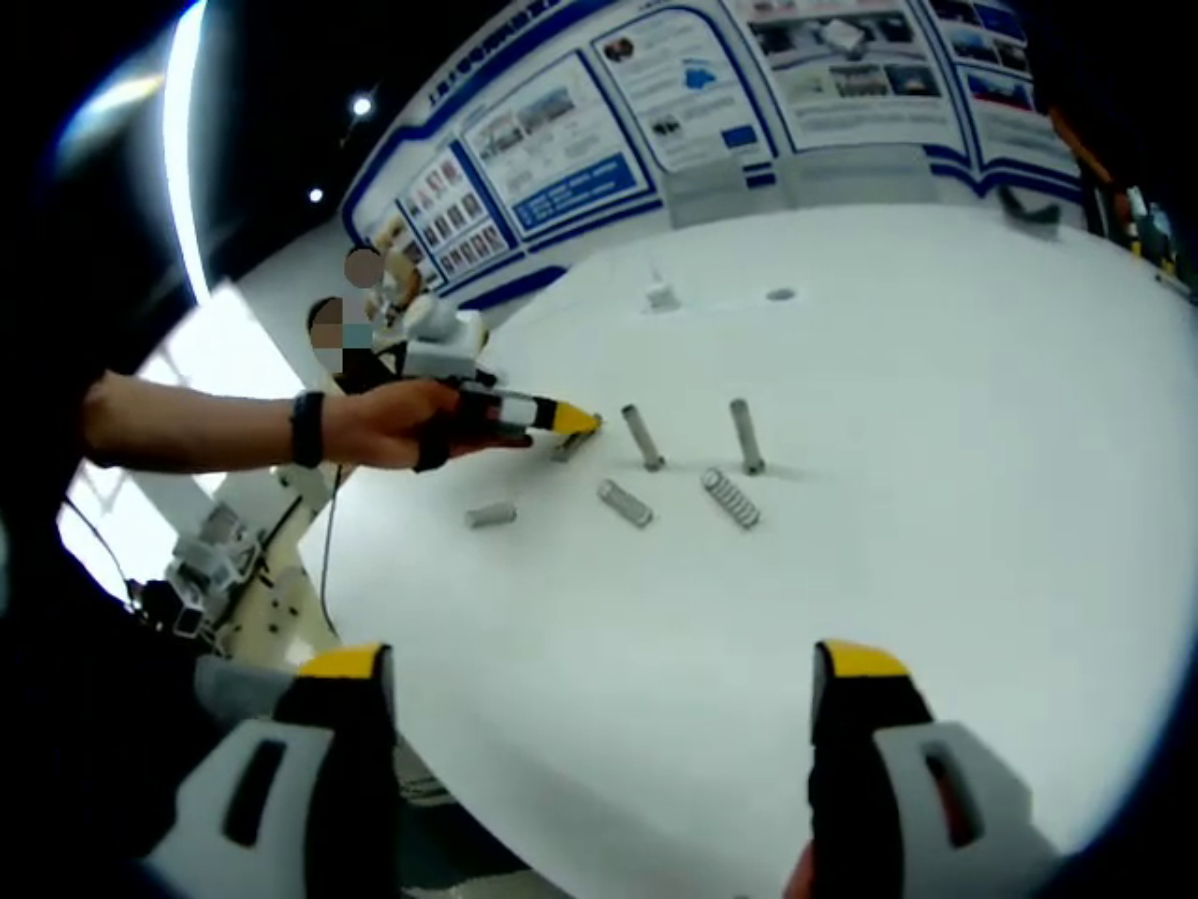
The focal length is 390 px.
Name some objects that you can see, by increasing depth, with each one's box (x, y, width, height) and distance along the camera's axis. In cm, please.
1. black wristband: [292, 391, 32, 77]; 23.5 cm
2. metal spring: [702, 468, 58, 62]; 24.7 cm
3. metal rod: [730, 399, 36, 77]; 25.5 cm
4. metal spring: [597, 479, 56, 49]; 27.3 cm
5. metal rod: [621, 405, 44, 67]; 30.3 cm
6. black wristband: [414, 416, 37, 58]; 30.9 cm
7. metal rod: [550, 416, 53, 47]; 36.9 cm
8. small white plastic part: [646, 281, 35, 32]; 50.3 cm
9. blue and white poster: [462, 54, 188, 184]; 185.9 cm
10. blue and white poster: [399, 148, 110, 133]; 258.9 cm

